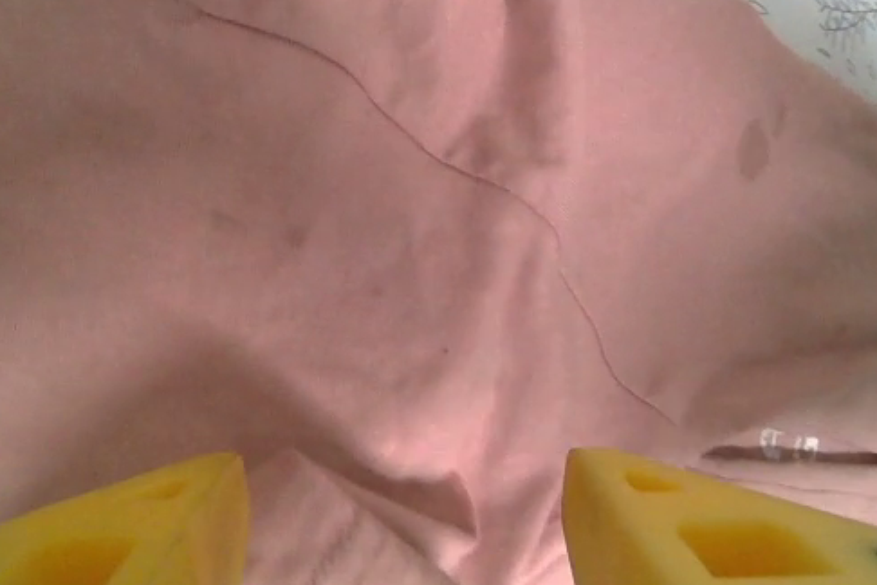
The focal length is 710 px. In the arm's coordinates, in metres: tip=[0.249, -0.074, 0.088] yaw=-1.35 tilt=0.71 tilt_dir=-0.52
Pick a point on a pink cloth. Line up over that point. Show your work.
Pink cloth: pixel (322, 163)
Going straight down, the gripper lands at: (248, 396)
Error right in the picture ≈ 0.018 m
Error up in the picture ≈ 0.052 m
Picture right, in the arm's axes = (cos(yaw), sin(yaw)) = (cos(-1.35), sin(-1.35)) = (0.219, -0.976)
Picture up, in the arm's axes = (-sin(yaw), cos(yaw)) = (0.976, 0.219)
Move = error right × picture right + error up × picture up = 0.018 × (0.219, -0.976) + 0.052 × (0.976, 0.219) = (0.055, -0.006) m
Target = tip + move = (0.249, -0.074) + (0.055, -0.006) = (0.304, -0.080) m
Distance to move = √(0.055² + (-0.006)²) = 0.055 m
Lined up before moving (within 0.02 m)? 0.055 ≥ 0.02, so no
